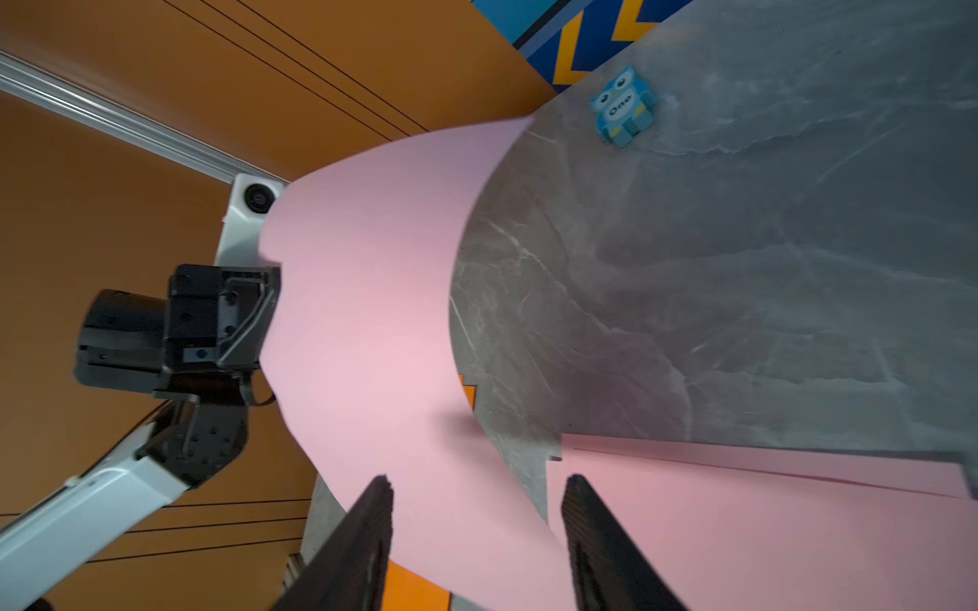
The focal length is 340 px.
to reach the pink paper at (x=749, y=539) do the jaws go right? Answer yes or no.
Yes.
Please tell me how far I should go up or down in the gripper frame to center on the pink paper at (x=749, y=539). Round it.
The up/down move of the end effector in its own frame that lines it up with the pink paper at (x=749, y=539) is 12 centimetres down.
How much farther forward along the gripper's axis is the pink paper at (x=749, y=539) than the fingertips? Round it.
6 centimetres or so.
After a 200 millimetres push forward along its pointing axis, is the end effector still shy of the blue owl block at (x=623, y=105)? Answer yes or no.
Yes.
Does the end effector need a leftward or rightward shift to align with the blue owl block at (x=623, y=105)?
Hmm, right.
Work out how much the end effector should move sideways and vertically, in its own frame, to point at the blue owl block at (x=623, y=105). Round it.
The gripper should go 14 centimetres right and 10 centimetres up.
